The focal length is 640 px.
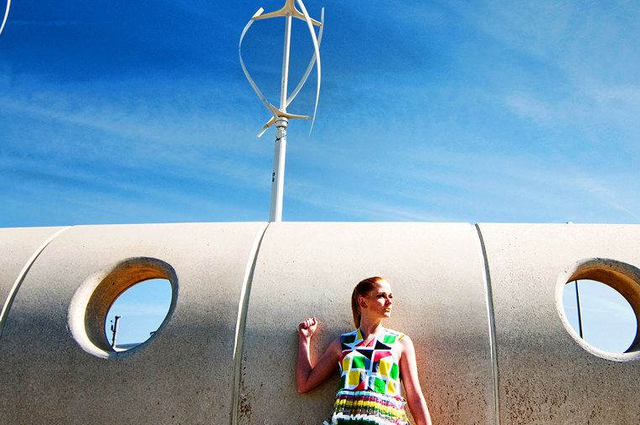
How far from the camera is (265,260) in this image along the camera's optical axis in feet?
23.4

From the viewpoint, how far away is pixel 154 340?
268 inches

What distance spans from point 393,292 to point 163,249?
8.94ft

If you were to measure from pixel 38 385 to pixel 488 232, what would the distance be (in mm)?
5024

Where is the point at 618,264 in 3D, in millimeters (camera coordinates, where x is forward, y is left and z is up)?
(6572, -3197, -570)

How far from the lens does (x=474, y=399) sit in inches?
238

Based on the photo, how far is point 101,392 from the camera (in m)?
6.74

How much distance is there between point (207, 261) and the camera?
23.8ft

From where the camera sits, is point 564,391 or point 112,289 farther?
point 112,289

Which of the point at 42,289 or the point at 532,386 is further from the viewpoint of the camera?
the point at 42,289

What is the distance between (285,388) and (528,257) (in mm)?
2871

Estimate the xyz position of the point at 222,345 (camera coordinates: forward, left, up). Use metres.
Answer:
(6.57, 0.95, -1.32)

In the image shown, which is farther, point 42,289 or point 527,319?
point 42,289

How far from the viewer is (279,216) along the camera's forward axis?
2612 centimetres

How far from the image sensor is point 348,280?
6.69 m

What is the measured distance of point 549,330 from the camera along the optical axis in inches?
244

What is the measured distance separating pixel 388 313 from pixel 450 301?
97 cm

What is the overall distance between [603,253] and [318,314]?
3143mm

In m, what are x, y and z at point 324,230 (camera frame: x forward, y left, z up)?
(7.61, -0.07, -0.21)

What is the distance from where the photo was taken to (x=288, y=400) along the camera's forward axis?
20.5 feet

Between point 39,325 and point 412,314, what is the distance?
3.96 metres
